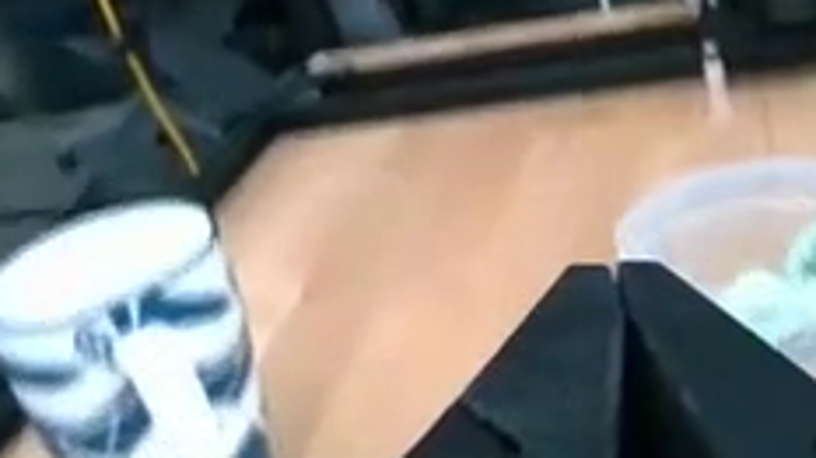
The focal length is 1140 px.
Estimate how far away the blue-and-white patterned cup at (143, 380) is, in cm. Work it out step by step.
True size ≈ 7.6 cm
Edge pixels: (33, 422), (249, 342)
Size in pixels = √((249 − 33)² + (422 − 342)²) = 230 px
Distance = focal length × true size ÷ size in pixels = 1140 × 7.6 ÷ 230 = 37.7 cm
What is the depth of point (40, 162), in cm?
343.2
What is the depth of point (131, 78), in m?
2.158
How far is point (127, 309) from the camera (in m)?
0.366
